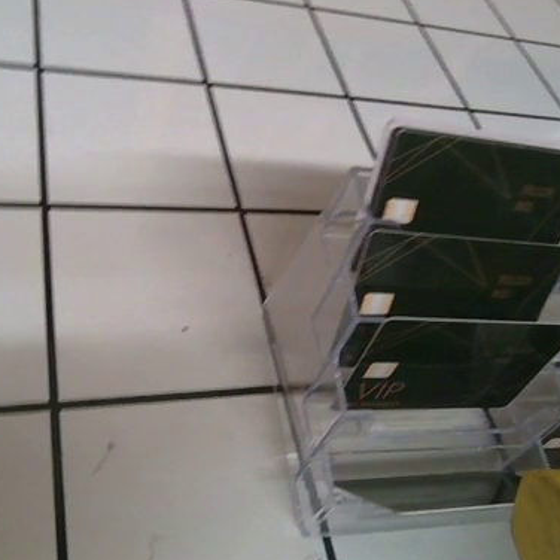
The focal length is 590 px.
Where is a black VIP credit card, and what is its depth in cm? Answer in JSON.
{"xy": [447, 183], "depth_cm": 20.4}
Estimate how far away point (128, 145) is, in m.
0.315
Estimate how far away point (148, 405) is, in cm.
23.9
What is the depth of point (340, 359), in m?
0.211
